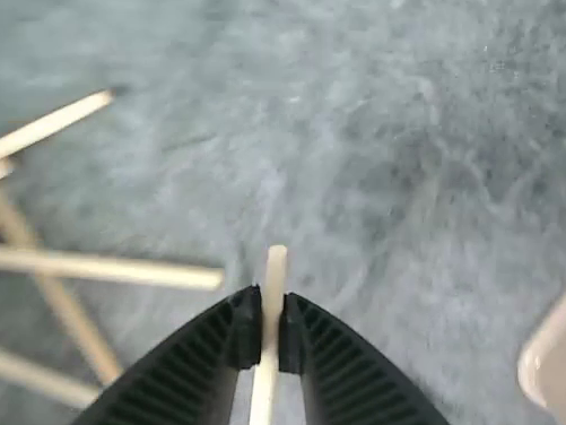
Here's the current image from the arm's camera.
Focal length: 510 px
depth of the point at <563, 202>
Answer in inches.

about 7.2 in

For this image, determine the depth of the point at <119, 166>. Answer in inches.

about 7.4 in

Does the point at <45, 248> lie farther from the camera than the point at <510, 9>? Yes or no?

yes

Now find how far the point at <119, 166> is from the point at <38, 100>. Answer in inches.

about 1.4 in

